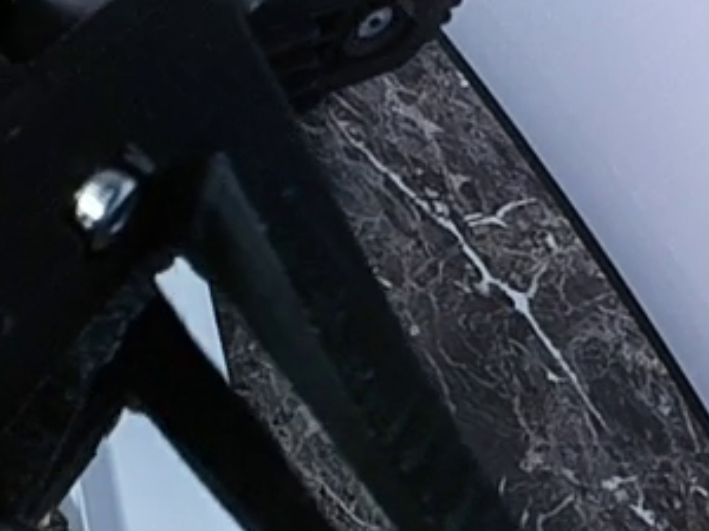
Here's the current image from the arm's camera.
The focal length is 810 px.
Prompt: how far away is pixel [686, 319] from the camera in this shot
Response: about 551 mm

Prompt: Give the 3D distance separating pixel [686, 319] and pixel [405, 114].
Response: about 258 mm

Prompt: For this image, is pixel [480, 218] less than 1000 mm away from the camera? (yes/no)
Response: yes

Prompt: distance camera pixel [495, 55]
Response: about 671 mm

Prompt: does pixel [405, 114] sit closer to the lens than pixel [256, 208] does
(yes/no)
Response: no

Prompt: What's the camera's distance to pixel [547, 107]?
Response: about 631 mm

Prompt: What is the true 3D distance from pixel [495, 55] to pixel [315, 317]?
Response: about 640 mm

